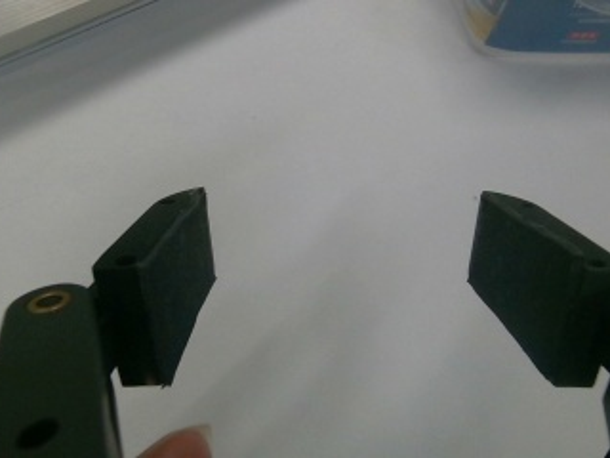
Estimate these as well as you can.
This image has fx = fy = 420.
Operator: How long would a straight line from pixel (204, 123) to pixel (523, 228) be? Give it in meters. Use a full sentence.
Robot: As the crow flies, pixel (204, 123) to pixel (523, 228) is 0.159 m.
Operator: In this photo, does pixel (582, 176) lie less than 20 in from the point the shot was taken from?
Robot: Yes.
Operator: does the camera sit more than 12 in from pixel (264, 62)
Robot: No.
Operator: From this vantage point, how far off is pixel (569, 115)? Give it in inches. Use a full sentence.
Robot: Pixel (569, 115) has a depth from the camera of 9.0 in.
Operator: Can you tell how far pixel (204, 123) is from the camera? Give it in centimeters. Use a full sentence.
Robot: The distance from the camera to pixel (204, 123) is 20.4 cm.
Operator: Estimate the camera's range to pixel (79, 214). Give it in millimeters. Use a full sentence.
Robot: In this image, the depth of pixel (79, 214) is roughly 175 mm.
